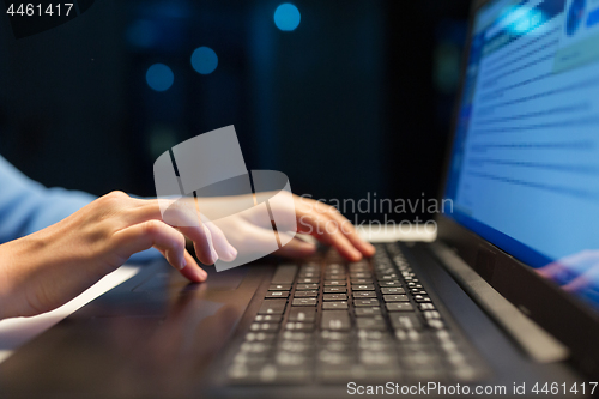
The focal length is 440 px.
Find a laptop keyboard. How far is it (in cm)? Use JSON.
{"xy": [351, 327], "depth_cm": 22.6}
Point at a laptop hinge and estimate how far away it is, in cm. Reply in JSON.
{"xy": [502, 310], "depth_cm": 24.8}
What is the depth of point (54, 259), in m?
0.30
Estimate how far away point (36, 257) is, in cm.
30.2
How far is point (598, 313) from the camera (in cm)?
18.7
